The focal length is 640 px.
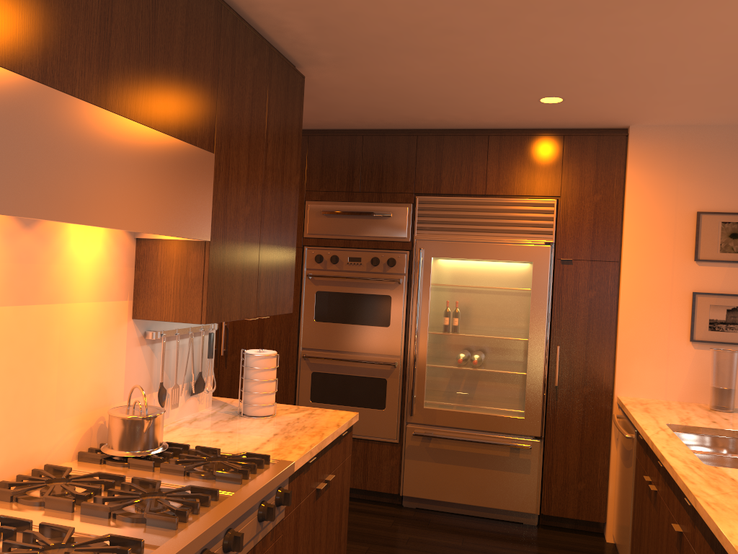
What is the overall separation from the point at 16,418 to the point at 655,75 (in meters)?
2.96

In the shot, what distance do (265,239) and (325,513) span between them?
1.21 m

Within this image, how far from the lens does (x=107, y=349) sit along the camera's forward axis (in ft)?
7.46

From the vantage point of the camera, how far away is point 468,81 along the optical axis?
325 centimetres

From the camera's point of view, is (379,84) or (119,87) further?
(379,84)

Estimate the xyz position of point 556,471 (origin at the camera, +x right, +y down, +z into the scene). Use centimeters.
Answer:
(120, 124, 409)

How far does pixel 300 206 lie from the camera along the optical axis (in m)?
4.53

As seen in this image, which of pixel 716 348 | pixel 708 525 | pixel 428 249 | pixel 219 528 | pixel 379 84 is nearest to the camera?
pixel 219 528

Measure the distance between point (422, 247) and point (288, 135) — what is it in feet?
5.08

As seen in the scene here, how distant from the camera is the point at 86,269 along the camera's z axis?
7.02 ft

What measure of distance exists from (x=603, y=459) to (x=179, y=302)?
2.94m

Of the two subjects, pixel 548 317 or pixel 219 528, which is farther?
pixel 548 317

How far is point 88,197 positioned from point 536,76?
2244mm

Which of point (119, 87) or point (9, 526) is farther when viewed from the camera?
point (119, 87)

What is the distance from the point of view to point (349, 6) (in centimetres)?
241

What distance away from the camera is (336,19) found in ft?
8.34

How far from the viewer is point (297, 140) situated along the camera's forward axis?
313 centimetres

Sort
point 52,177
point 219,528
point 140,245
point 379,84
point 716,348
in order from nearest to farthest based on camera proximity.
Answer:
point 52,177
point 219,528
point 140,245
point 379,84
point 716,348

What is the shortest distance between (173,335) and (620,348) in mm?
2732

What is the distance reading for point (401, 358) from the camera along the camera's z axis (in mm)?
4351

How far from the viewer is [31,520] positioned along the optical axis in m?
1.56

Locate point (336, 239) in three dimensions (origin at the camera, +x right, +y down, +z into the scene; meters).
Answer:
(-0.22, -0.26, 4.46)

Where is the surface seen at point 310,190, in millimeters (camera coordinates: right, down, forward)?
(-409, -607, 4507)
